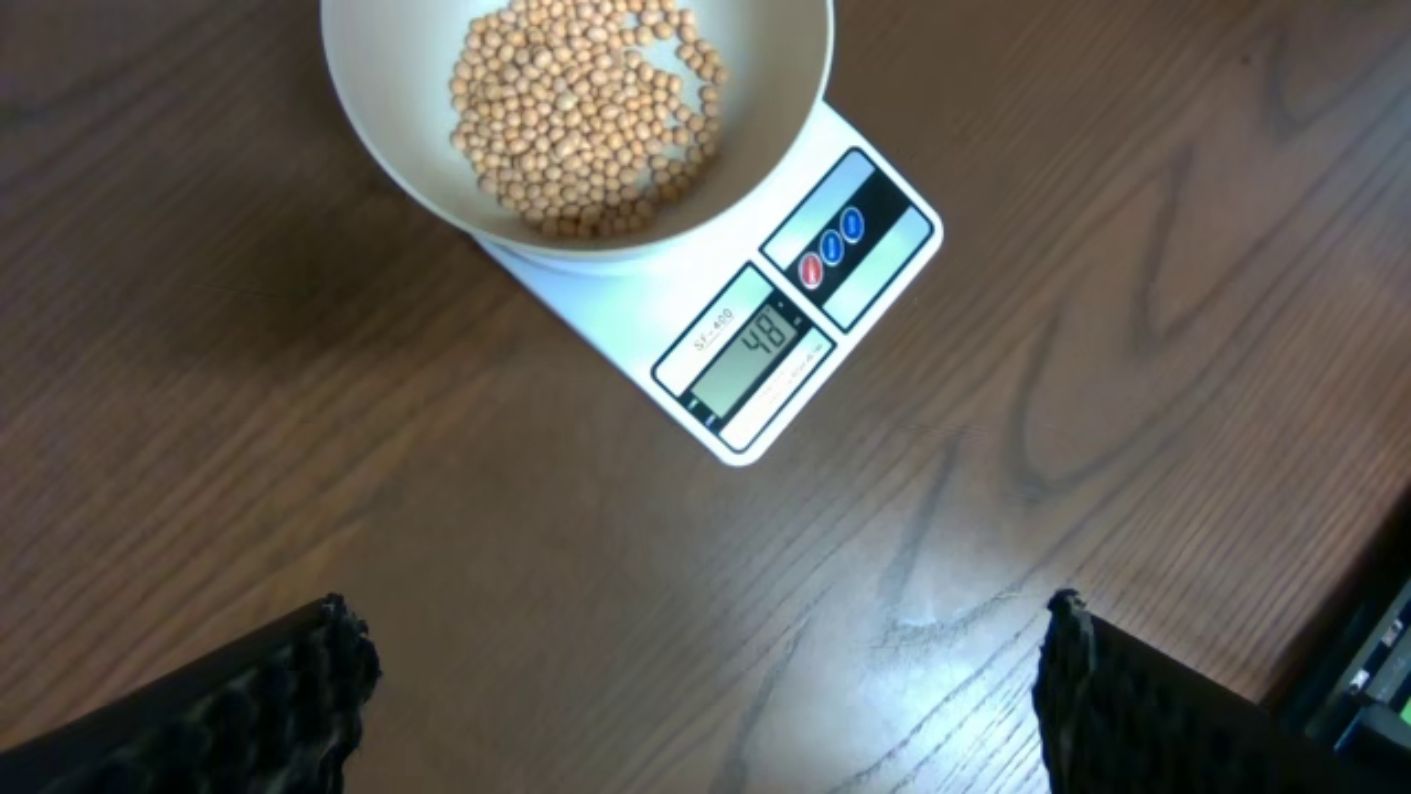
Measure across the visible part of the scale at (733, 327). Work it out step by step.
True size ~ 15.0 cm
Edges: (611, 360), (833, 111)
Size in the image = sqrt((833 - 611)**2 + (360 - 111)**2) = 334 px
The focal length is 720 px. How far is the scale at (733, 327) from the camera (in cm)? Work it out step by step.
Depth = focal length * true size / size in the image = 720 * 15.0 / 334 = 32.3 cm
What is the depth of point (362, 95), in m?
0.23
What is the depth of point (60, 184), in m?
0.31
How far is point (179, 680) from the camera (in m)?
0.07
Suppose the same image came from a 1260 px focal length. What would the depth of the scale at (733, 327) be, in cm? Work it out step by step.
Depth = focal length * true size / size in the image = 1260 * 15.0 / 334 = 56.6 cm
